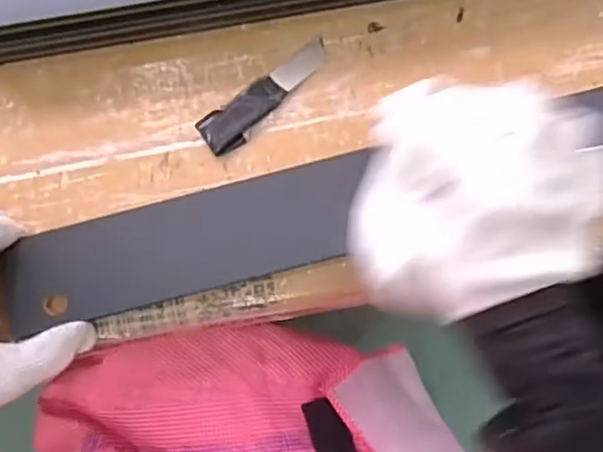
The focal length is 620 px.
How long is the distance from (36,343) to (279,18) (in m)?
0.261

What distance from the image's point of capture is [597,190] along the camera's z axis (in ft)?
1.155

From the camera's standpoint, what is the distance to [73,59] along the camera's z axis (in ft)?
1.400

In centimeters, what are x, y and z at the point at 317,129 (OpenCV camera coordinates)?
(1.1, -6.1, 40.8)

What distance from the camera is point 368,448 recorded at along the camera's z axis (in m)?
0.471

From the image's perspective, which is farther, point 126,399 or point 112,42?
point 126,399

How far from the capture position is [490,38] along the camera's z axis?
412mm

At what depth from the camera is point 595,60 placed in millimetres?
405

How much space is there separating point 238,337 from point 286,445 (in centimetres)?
9.6

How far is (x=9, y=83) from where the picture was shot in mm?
428

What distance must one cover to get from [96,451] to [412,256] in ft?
0.998

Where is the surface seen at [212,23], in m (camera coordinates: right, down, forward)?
(-0.060, -0.134, 0.427)

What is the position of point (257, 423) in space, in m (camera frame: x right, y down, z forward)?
(-0.035, 0.158, 0.481)

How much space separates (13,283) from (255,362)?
0.652 ft

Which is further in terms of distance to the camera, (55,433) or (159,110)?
(55,433)

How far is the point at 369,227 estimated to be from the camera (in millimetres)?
373

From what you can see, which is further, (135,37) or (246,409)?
(246,409)

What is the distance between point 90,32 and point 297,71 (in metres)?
0.142

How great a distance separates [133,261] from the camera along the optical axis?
0.467 metres

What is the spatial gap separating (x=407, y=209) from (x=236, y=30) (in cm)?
17.1

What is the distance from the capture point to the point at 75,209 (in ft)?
1.338
